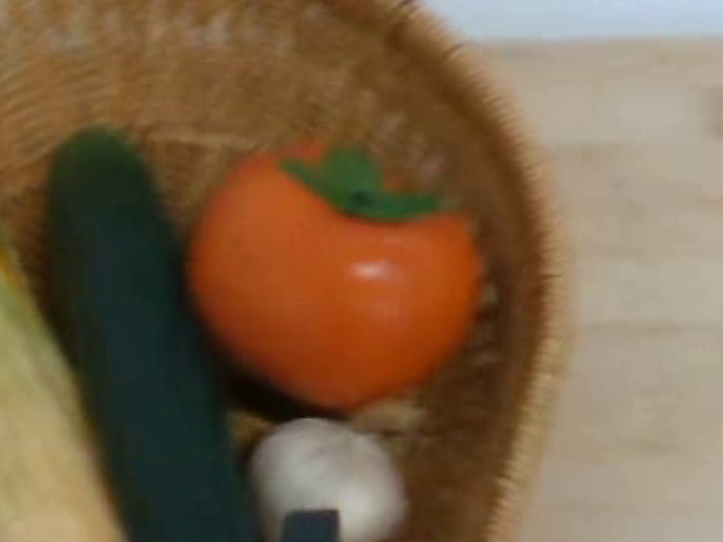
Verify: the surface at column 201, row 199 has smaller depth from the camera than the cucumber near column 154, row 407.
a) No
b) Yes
a

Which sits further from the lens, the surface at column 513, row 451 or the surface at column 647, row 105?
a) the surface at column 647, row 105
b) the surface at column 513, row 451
a

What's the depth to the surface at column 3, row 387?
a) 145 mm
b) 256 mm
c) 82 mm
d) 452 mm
d

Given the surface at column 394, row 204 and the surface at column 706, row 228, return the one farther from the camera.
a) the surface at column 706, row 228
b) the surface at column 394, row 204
a

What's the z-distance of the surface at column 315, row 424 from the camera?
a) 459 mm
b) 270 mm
a

